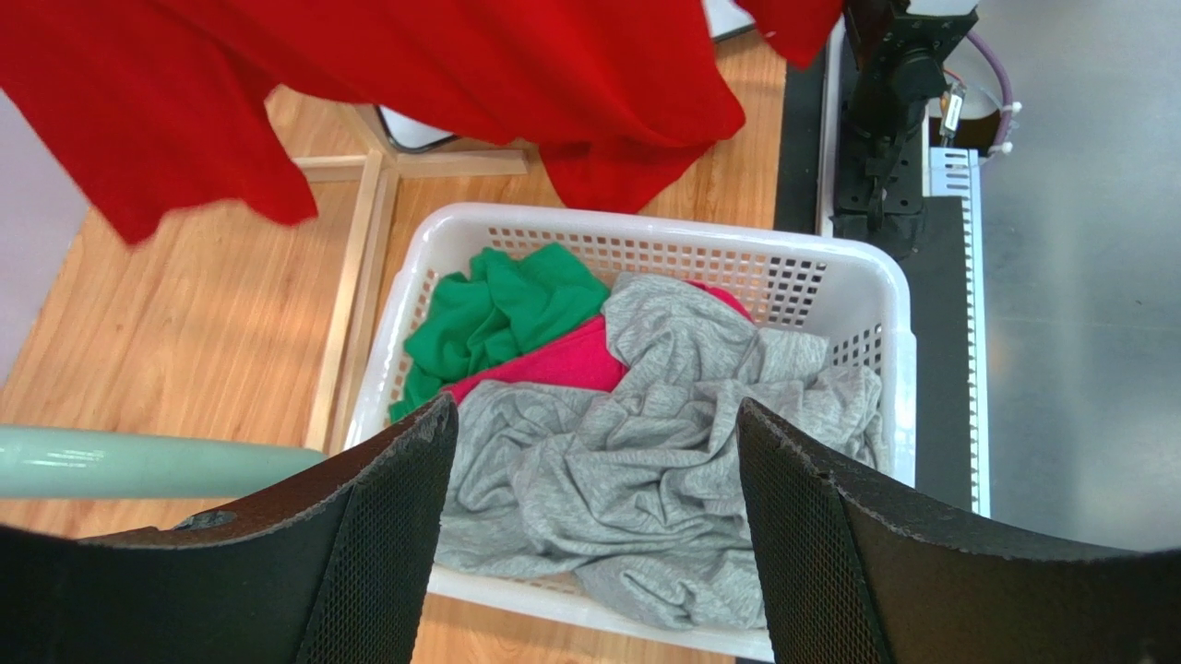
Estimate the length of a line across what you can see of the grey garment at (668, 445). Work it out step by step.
Real span: about 21.9 cm
Opposite edges: (621, 612), (711, 295)
Span in the image = sqrt((711 - 621)^2 + (612 - 295)^2) = 330 px
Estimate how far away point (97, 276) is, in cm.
59.7
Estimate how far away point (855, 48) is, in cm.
43.8
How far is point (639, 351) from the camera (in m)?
0.41
